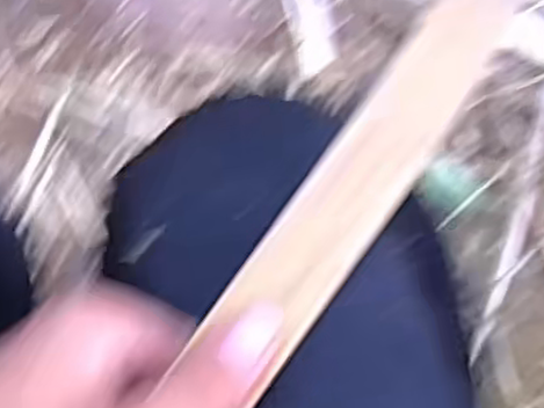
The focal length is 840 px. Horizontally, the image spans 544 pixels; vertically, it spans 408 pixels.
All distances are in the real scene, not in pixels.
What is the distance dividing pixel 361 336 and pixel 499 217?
1.904ft

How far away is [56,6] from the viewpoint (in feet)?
2.702

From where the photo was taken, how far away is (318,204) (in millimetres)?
278

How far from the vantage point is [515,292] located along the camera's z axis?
0.826 metres

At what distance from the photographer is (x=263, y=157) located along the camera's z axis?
309mm

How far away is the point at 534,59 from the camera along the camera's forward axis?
85.2cm

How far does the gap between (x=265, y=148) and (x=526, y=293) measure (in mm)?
577

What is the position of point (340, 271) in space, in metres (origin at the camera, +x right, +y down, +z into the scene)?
(0.021, 0.021, 0.278)

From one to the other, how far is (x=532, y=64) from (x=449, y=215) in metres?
0.168

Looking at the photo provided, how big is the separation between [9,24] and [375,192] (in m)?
0.634

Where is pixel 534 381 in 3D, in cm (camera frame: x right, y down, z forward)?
(23.2, 15.9, 80.6)

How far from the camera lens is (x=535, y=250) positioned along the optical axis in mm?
838

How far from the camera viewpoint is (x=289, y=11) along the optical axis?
2.777 ft

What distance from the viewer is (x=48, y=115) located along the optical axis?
30.82 inches

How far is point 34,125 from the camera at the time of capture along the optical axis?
780 mm

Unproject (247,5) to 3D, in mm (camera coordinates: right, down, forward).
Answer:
(-26, -201, 842)
